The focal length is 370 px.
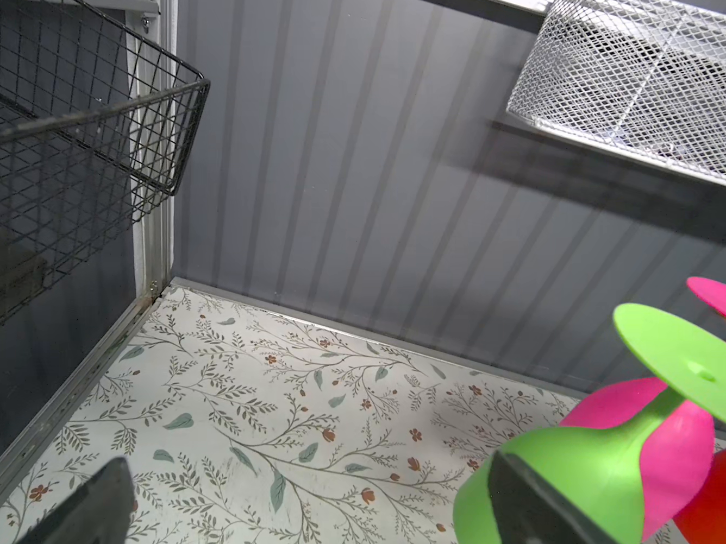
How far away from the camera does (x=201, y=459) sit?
36.8 centimetres

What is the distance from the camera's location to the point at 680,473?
27.5cm

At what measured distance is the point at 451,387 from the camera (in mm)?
577

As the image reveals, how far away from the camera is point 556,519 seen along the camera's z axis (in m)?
0.078

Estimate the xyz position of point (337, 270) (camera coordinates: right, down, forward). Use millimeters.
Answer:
(-46, -3, 593)

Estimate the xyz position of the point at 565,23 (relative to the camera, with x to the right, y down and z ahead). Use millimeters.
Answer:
(182, -215, 365)

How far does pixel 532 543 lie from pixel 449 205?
18.92 inches

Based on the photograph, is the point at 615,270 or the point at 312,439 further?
the point at 615,270

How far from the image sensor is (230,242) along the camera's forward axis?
57.1 centimetres

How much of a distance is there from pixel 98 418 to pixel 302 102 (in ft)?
1.395

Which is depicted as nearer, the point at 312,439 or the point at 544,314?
the point at 312,439

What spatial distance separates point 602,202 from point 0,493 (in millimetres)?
735

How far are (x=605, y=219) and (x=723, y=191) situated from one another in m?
0.127

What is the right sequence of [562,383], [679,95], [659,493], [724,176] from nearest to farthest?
[659,493] → [679,95] → [724,176] → [562,383]

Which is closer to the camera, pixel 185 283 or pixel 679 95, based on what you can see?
pixel 679 95

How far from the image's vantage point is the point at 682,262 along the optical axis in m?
0.574

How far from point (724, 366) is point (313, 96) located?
0.435 m

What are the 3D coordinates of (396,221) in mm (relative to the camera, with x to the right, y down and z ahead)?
(45, -70, 550)

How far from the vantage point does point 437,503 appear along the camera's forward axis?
424 millimetres

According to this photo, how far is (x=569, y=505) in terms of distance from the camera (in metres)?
0.081

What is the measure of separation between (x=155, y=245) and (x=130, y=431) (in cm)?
28.5

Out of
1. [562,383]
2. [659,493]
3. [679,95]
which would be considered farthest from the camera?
[562,383]

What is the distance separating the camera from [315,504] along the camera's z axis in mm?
375
